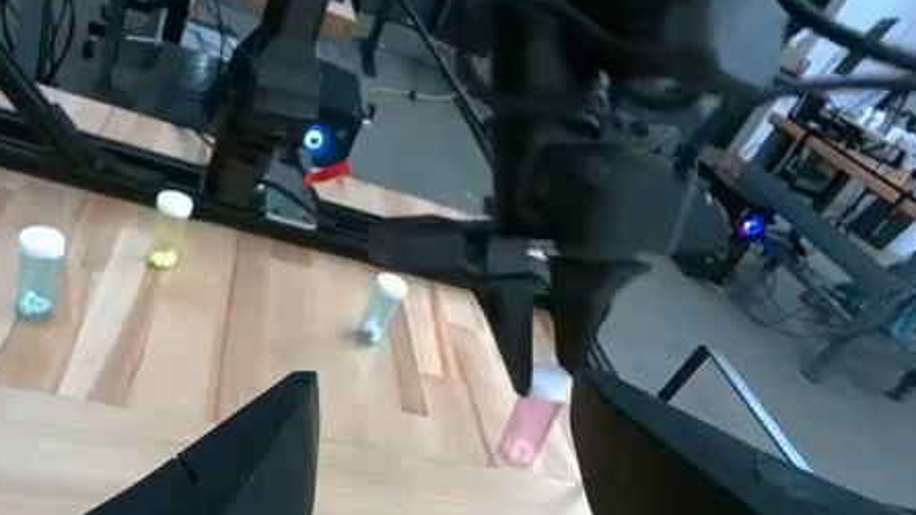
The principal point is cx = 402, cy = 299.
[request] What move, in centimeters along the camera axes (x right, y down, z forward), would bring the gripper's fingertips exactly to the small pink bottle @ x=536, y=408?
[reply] (6.9, 4.8, 27.4)
